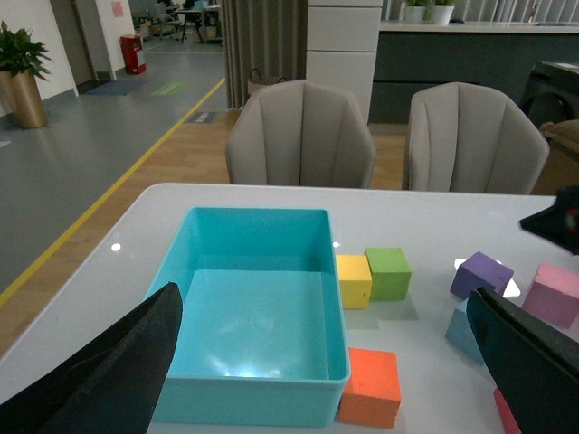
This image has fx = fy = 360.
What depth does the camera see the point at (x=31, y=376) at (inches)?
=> 18.4 inches.
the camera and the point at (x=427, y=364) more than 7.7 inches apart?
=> Yes.
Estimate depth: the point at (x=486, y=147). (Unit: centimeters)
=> 98.8 centimeters.
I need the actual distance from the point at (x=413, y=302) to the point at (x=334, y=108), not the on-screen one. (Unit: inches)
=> 23.4 inches.
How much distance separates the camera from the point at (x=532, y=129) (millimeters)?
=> 969 millimeters.
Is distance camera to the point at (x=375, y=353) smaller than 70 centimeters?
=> Yes.
